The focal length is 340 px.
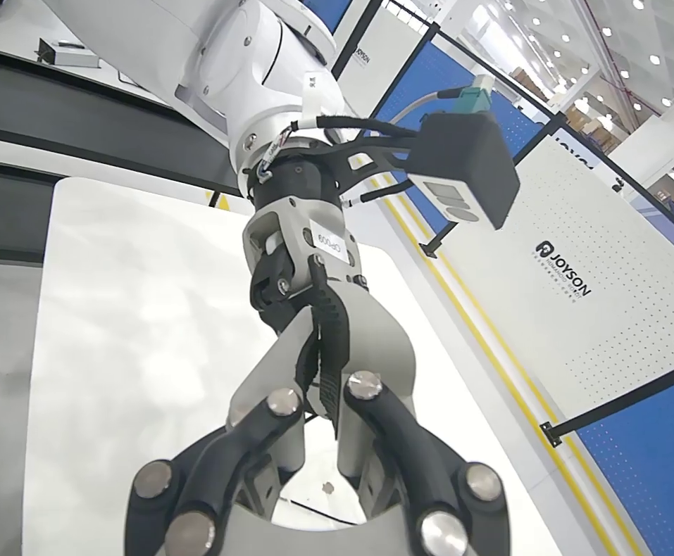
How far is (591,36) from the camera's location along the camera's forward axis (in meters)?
4.210

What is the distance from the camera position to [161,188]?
44.86 inches

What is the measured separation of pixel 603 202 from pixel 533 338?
2.184 ft

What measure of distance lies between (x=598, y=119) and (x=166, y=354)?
6247 mm

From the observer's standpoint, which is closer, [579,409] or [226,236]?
[226,236]

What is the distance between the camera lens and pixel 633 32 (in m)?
3.860

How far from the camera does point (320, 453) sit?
36.1 cm

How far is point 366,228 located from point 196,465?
180.6 centimetres

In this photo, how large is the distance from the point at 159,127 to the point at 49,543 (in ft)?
3.101

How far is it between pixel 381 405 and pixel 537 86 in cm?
597.5

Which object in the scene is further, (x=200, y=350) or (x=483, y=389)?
(x=483, y=389)

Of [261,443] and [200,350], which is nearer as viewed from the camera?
[261,443]

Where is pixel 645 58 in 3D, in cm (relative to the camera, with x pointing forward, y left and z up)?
(401.9, -394.7, 281.4)

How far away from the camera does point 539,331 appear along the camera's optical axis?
156.8 cm

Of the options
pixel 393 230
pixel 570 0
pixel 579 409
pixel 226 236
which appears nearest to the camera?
pixel 226 236

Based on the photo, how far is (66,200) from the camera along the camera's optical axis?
36.7 cm

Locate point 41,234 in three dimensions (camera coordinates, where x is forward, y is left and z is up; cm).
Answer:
(79.2, 70.9, 10.6)

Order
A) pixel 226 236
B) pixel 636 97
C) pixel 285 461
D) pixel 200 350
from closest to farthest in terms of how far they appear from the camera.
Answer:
pixel 285 461
pixel 200 350
pixel 226 236
pixel 636 97

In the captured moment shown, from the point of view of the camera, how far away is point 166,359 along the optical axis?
1.073ft

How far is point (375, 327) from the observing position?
0.103m

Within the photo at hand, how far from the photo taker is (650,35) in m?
3.691

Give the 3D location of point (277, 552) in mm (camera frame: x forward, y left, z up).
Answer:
(54, 10, -45)

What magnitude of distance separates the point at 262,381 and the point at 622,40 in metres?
6.283
